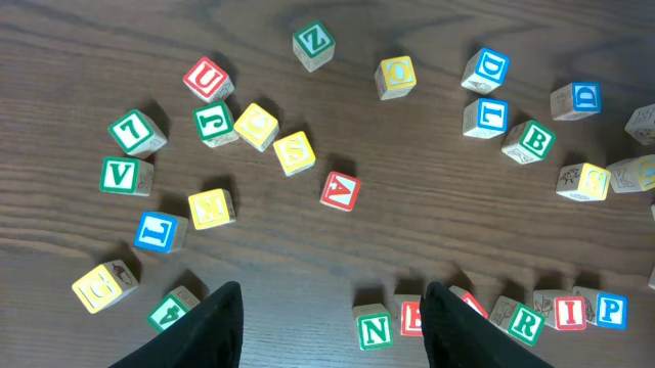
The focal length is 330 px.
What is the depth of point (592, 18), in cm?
37.3
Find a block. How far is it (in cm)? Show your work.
Position in the image: (105, 285)
Edge pixels: (93, 269), (117, 302)
Size in the image = sqrt((117 - 93)**2 + (302 - 269)**2) = 41 px
Physical size ~ 3.4 cm
Depth = focal length * physical size / size in the image = 330 * 3.4 / 41 = 27.4 cm
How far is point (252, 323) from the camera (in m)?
0.310
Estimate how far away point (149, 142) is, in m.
0.294
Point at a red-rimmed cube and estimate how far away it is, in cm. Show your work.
Position in the image: (208, 82)
Edge pixels: (198, 95), (221, 69)
Size in the image = sqrt((221 - 198)**2 + (95 - 69)**2) = 35 px
Physical size ~ 3.1 cm
Depth = focal length * physical size / size in the image = 330 * 3.1 / 35 = 29.2 cm
